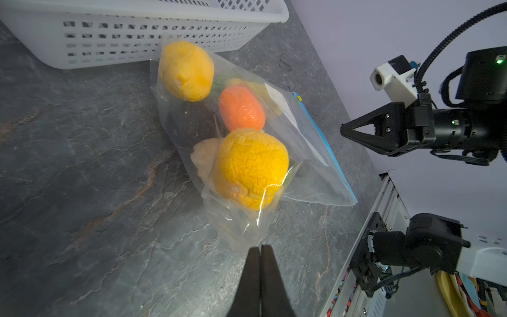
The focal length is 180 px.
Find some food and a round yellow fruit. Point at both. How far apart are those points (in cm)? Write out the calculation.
Food: pixel (250, 168), depth ≈ 13.0 cm
Round yellow fruit: pixel (187, 67), depth ≈ 16.8 cm
Offset in the image plane ≈ 10.6 cm
Depth offset = 16.8 - 13.0 = 3.8 cm
Total distance = sqrt(offset in the image plane^2 + depth offset^2) = sqrt(10.6^2 + 3.8^2) = 11.3 cm
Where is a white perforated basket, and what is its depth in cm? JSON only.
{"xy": [74, 33], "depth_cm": 13.8}
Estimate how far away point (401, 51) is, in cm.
50.3
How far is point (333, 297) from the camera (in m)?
0.300
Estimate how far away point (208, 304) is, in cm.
19.0
